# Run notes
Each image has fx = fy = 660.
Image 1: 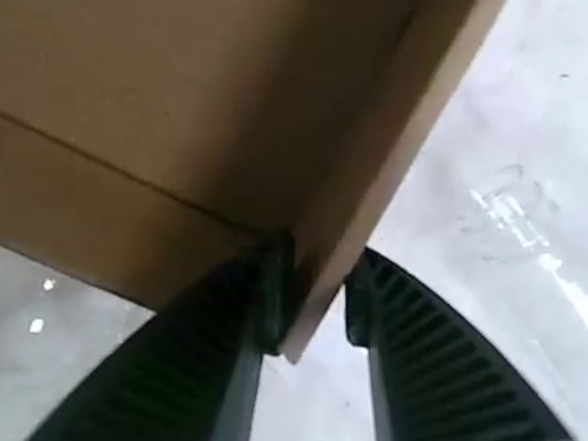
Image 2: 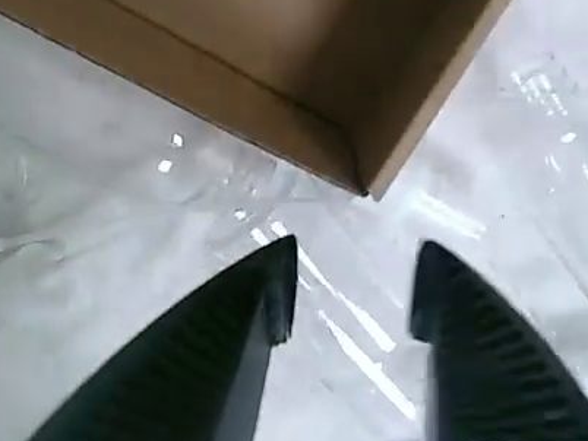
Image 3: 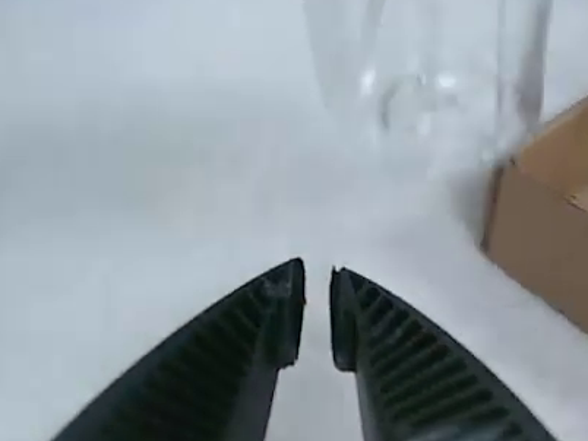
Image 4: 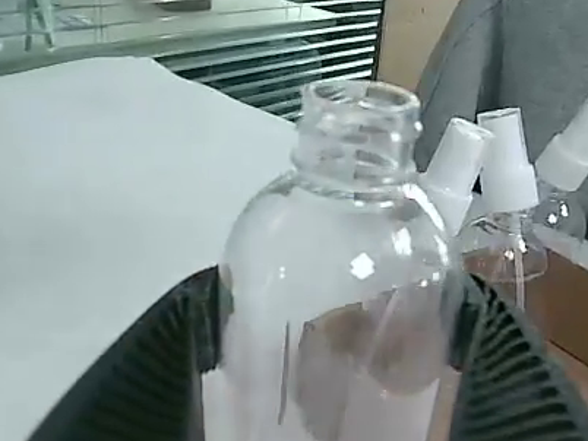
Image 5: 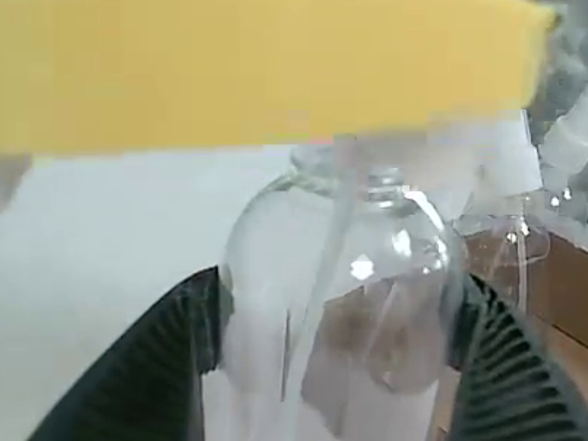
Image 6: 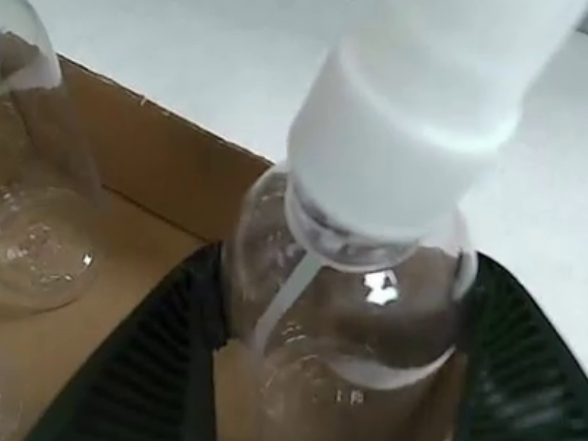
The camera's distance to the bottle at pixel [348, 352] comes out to 11.6 cm.
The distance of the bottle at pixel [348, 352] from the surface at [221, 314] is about 2.4 cm.
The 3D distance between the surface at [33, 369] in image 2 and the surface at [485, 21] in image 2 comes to 19.4 cm.
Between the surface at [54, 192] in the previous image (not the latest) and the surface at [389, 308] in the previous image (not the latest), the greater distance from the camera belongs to the surface at [54, 192] in the previous image (not the latest).
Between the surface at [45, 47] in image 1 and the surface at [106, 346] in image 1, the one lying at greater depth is the surface at [106, 346] in image 1.
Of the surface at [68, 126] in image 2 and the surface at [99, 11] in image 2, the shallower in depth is the surface at [99, 11] in image 2.
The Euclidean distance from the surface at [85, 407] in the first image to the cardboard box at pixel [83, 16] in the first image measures 8.8 cm.
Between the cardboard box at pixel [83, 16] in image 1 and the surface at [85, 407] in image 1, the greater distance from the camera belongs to the cardboard box at pixel [83, 16] in image 1.
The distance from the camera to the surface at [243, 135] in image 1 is 14.9 cm.
